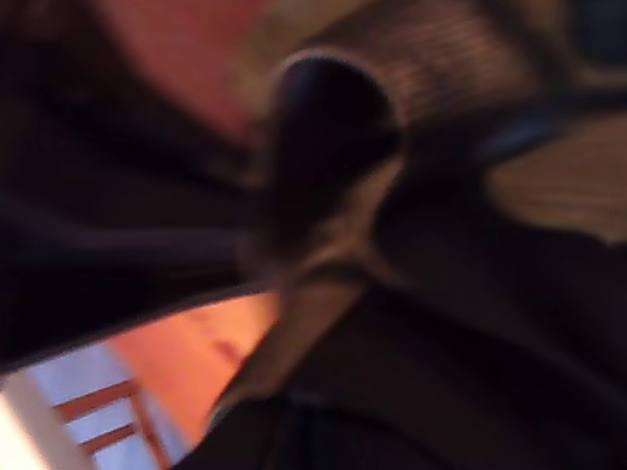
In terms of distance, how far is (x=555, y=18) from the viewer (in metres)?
0.132

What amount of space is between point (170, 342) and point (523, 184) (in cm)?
16.7

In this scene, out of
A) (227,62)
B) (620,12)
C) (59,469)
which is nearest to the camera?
(620,12)

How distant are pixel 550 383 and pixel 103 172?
92 millimetres

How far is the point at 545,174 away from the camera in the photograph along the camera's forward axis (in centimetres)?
14.0

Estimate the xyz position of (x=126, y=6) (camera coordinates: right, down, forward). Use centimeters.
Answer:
(-6.6, -8.1, 27.3)

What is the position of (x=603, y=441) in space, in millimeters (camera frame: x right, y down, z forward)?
(46, 33, 126)

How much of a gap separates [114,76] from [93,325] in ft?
0.176

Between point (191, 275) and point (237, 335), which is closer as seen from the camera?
point (191, 275)

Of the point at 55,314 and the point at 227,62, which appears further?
the point at 227,62

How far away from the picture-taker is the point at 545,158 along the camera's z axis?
0.457ft

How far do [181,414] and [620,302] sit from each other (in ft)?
0.597

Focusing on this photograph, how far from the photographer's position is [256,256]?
0.168 meters

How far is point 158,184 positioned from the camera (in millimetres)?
159

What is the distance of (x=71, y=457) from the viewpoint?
36.6 cm

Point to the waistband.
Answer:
(454, 59)

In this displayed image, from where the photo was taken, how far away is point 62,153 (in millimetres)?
150

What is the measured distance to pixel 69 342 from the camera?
0.165m
